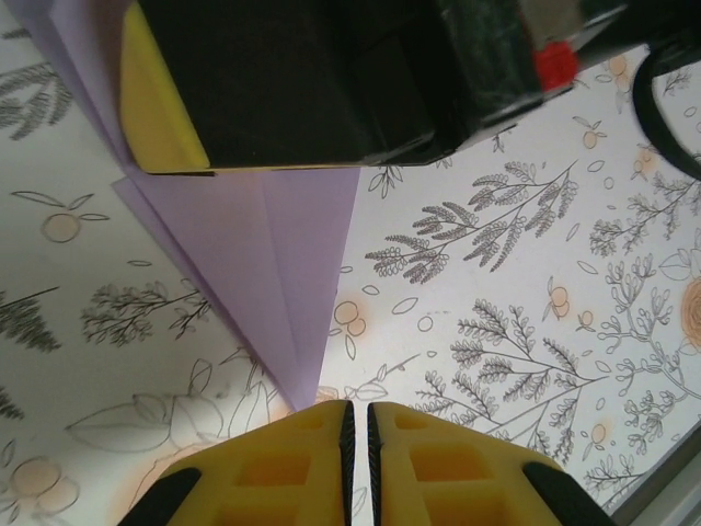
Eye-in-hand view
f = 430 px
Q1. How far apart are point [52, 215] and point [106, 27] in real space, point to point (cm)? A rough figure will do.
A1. 5 cm

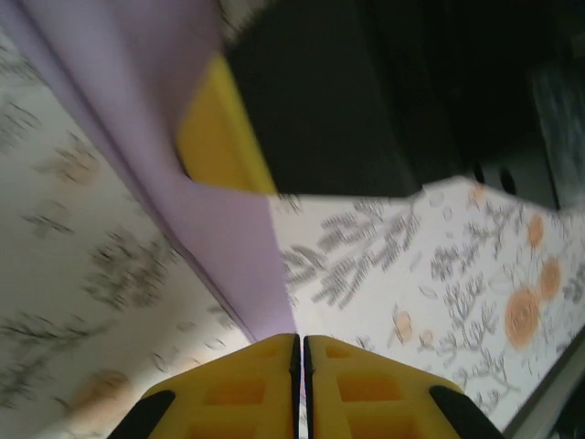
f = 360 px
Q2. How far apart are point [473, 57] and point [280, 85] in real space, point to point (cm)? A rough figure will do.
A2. 4 cm

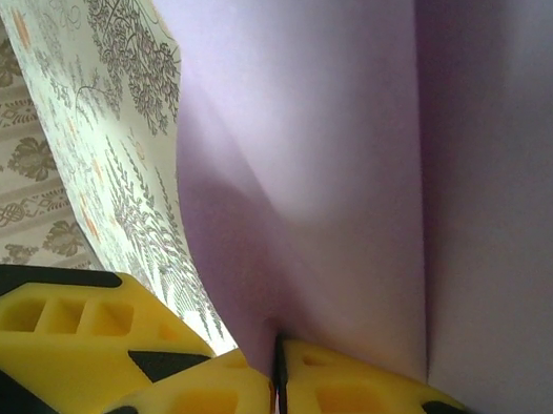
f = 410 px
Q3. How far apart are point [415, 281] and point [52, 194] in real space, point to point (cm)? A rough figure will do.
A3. 68 cm

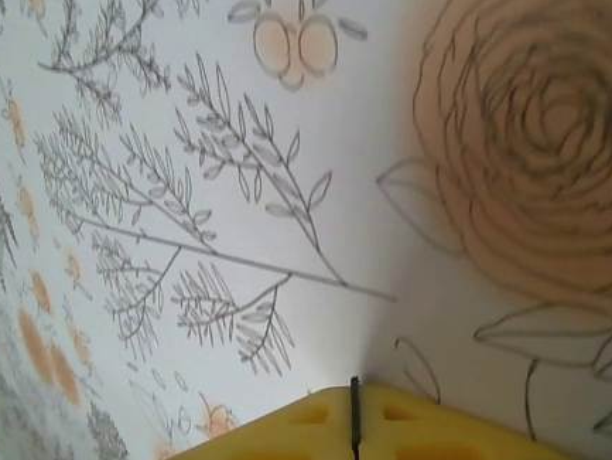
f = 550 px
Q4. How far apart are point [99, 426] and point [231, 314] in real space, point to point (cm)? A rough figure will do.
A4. 15 cm

